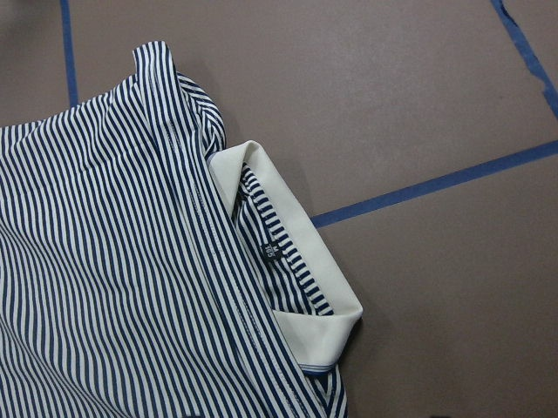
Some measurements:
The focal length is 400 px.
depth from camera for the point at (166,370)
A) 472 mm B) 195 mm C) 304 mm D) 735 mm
C
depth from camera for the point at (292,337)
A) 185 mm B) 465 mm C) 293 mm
C
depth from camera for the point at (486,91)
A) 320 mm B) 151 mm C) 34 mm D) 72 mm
A
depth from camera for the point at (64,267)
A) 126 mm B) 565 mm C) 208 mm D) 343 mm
D
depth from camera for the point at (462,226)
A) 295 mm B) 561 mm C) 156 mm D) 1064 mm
A
